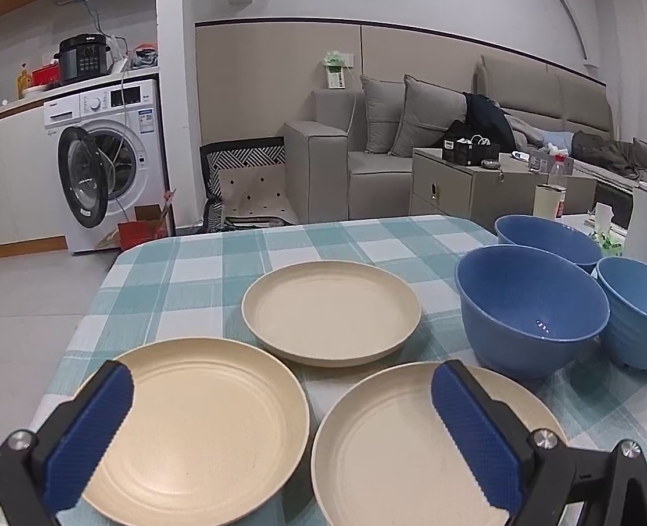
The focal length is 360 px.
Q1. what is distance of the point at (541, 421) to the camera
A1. 9.1 inches

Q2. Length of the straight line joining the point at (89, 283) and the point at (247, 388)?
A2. 55.7 inches

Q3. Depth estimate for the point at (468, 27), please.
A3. 80.7 inches

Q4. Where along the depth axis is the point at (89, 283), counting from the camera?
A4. 52.4 inches

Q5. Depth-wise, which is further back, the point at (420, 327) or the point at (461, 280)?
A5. the point at (420, 327)

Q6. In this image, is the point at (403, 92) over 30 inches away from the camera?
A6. yes

